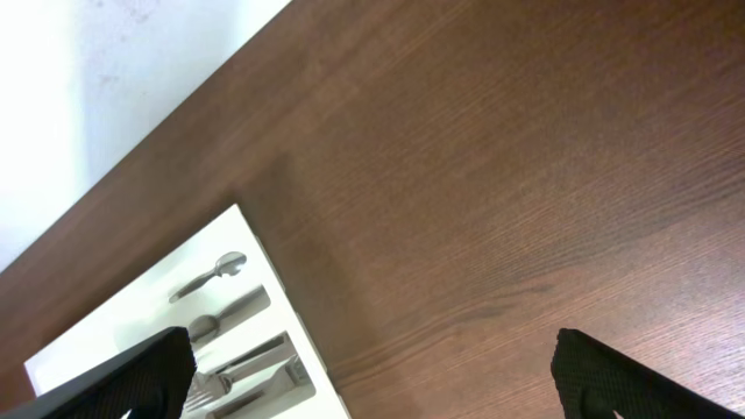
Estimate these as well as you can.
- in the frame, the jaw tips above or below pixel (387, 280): Below
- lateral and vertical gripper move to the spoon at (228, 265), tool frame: Left: 17.5 centimetres and down: 18.6 centimetres
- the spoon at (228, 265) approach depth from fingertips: 32.0 centimetres
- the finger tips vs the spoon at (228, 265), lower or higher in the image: Lower
